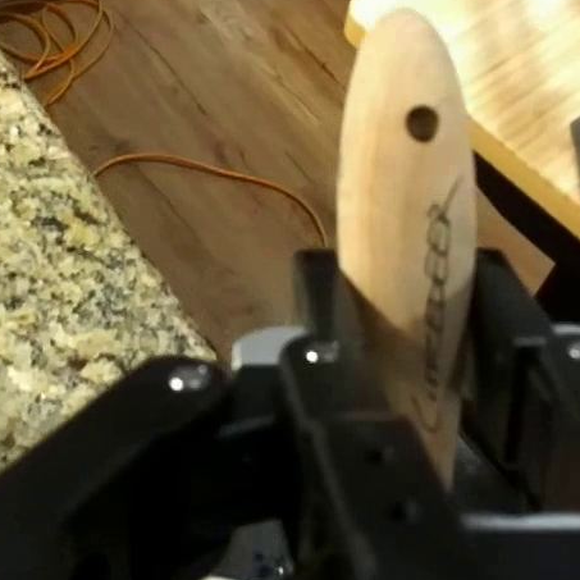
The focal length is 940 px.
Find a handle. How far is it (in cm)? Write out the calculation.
Position in the image: (405, 202)
Edges: (338, 246), (475, 246)
Apparent span = 475 - 338 = 137 px
Physical span ~ 2.2 cm
Distance from the camera = focal length * physical span / apparent span = 940 * 2.2 / 137 = 15.1 cm
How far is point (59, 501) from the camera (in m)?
0.097
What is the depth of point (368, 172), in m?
0.148
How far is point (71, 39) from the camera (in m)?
1.712
